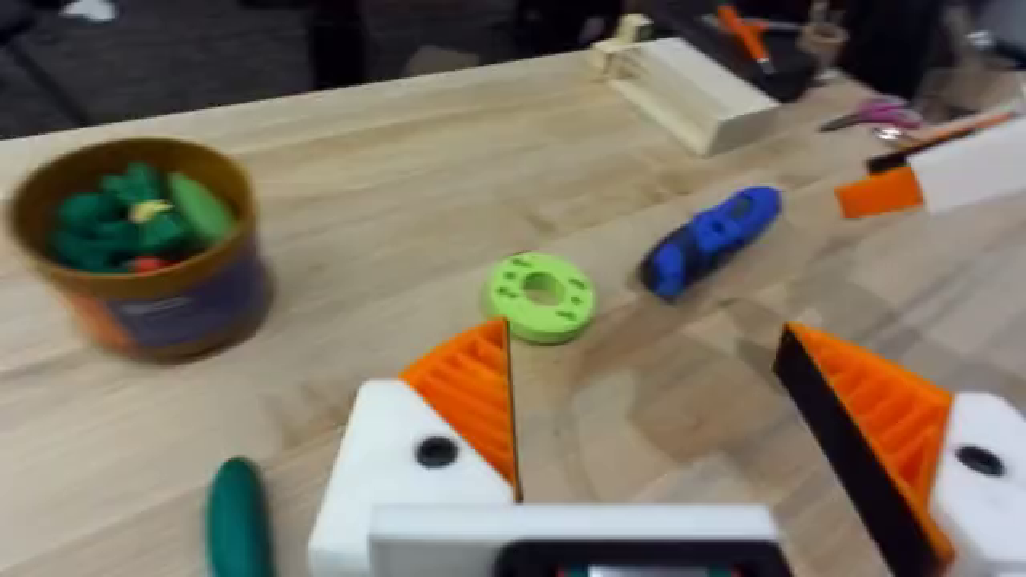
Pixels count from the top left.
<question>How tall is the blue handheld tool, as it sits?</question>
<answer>4.3 cm</answer>
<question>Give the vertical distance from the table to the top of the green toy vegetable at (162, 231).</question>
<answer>9.2 cm</answer>
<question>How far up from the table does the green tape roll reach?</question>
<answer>2.2 cm</answer>
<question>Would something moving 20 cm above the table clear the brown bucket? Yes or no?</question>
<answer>yes</answer>
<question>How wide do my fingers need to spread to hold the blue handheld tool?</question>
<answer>4.7 cm</answer>
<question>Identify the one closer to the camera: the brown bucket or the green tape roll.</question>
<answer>the brown bucket</answer>
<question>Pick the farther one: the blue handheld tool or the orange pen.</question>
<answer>the orange pen</answer>
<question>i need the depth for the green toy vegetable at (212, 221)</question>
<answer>39.0 cm</answer>
